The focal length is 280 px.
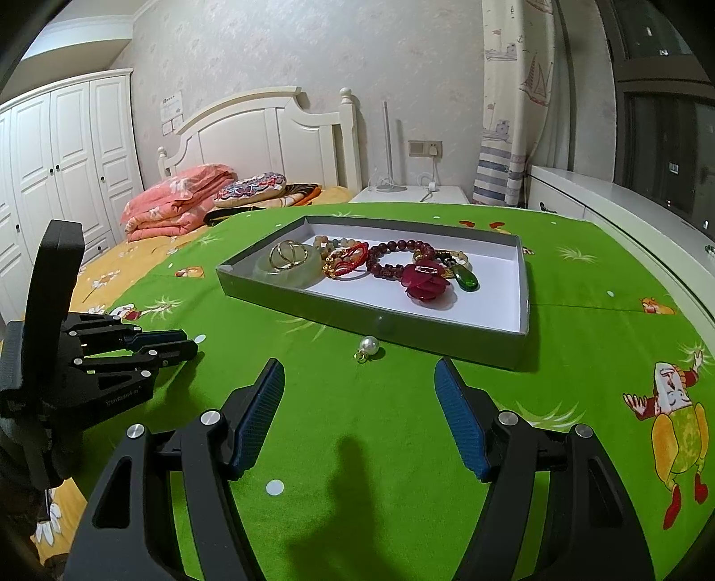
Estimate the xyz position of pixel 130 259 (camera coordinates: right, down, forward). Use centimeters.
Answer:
(-112.7, -17.3, 100.3)

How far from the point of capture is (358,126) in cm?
126.9

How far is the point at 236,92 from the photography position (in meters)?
1.25

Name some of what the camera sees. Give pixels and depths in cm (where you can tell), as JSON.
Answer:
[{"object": "green cartoon-print cloth", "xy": [581, 358], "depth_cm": 15.9}, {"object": "jade bangle", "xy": [288, 267]}, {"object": "dark red bead bracelet", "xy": [396, 259]}, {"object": "red flower brooch", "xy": [425, 282], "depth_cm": 22.5}, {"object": "white cabinet", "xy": [626, 201]}, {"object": "green pendant", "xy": [467, 279], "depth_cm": 24.5}]

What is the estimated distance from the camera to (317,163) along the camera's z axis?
139.9cm

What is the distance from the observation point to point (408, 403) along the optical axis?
15.8 cm

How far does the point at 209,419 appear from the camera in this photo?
6.9 centimetres

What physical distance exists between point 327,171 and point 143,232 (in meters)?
1.17

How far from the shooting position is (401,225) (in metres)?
0.33

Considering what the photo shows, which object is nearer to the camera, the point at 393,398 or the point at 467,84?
the point at 393,398

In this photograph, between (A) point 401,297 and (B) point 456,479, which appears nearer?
(B) point 456,479

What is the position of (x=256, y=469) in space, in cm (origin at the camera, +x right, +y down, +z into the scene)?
(-5.8, 9.9, 12.6)

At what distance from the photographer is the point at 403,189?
1.29 m

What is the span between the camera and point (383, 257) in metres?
0.32

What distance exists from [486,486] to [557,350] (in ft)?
0.40

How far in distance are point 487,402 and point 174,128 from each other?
2.36 meters

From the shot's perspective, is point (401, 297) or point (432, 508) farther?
point (401, 297)

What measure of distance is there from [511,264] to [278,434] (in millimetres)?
280
